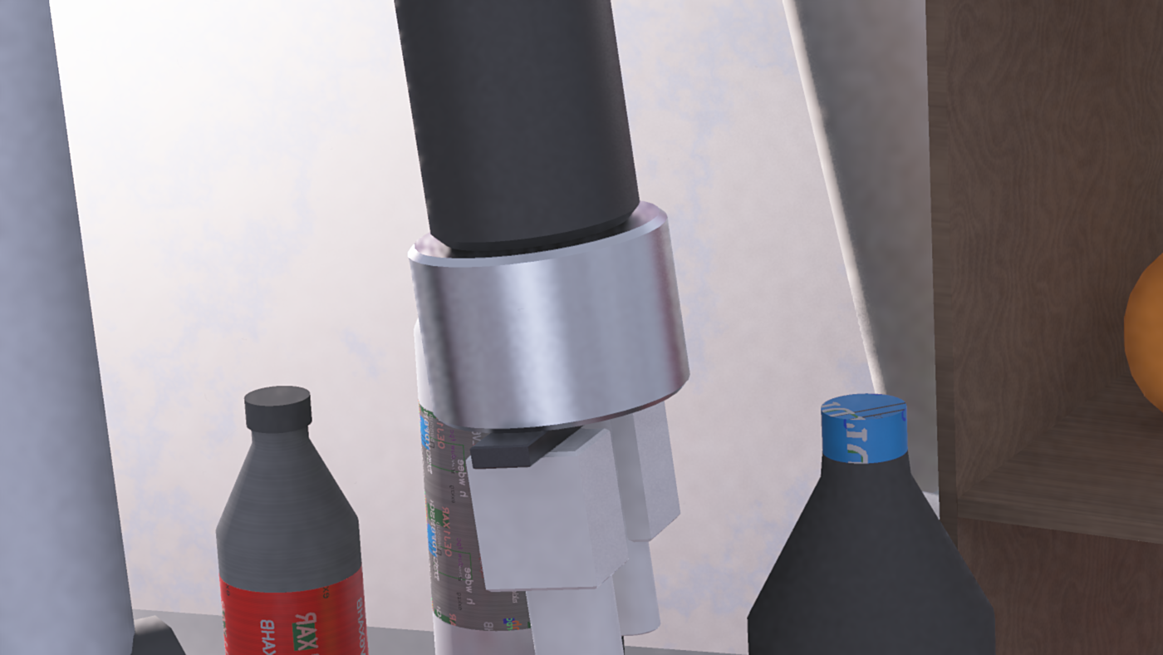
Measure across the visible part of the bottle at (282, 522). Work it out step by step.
Physical size ≈ 6.4 cm
Endpoints: (216, 528), (357, 517)
Size in pixels = √((357 − 216)² + (528 − 517)²) = 141 px
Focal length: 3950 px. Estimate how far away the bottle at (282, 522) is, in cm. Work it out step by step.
Distance = focal length × physical size / size in pixels = 3950 × 6.4 / 141 = 179.3 cm
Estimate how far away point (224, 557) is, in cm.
178.6
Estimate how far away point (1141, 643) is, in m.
1.637
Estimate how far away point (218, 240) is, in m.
2.378
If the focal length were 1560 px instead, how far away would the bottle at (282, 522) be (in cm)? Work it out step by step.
Distance = focal length × physical size / size in pixels = 1560 × 6.4 / 141 = 70.8 cm
